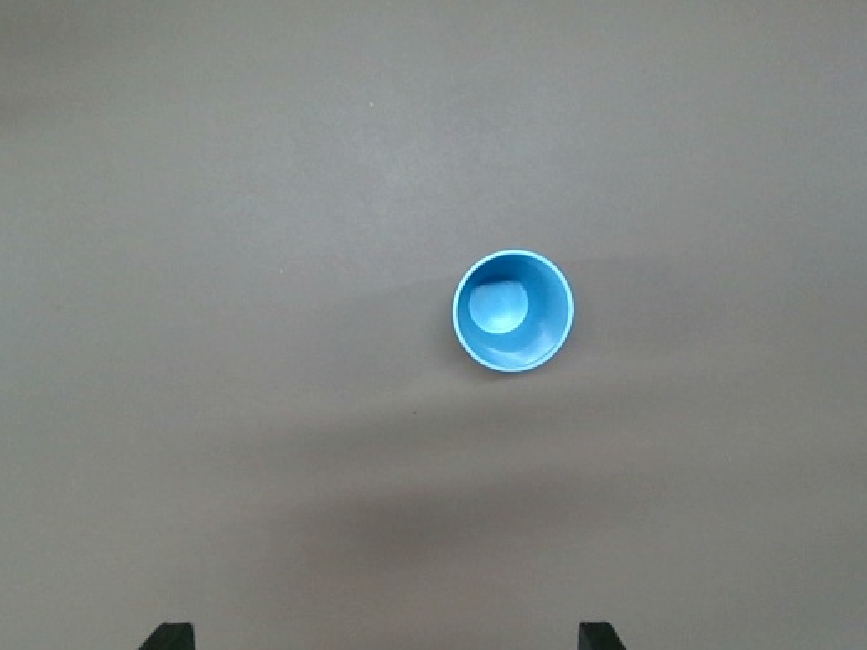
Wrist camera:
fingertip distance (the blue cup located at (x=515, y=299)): 0.391 m.
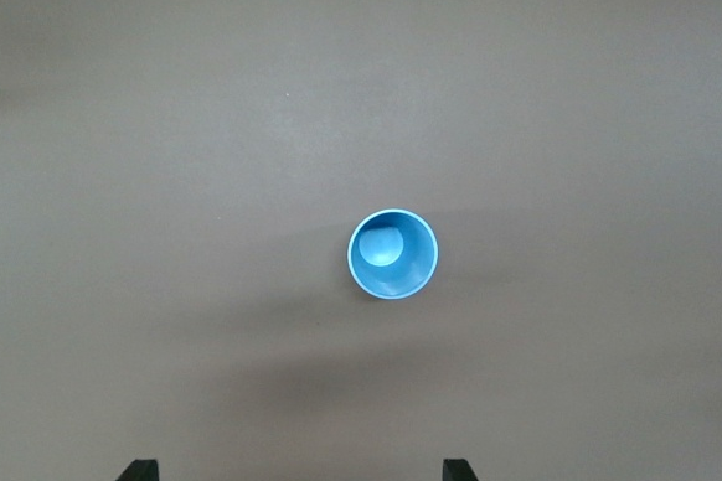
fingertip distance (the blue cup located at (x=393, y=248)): 0.380 m.
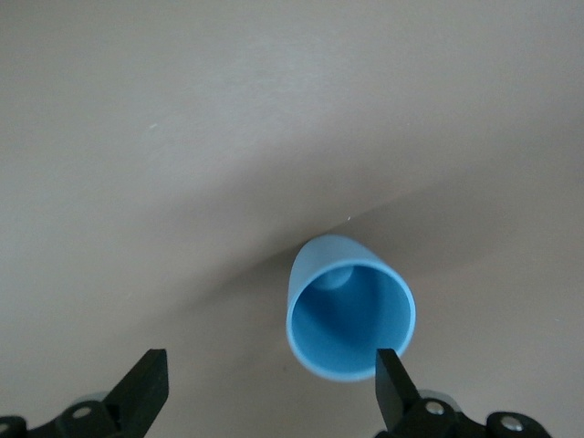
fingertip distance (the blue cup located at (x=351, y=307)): 0.145 m.
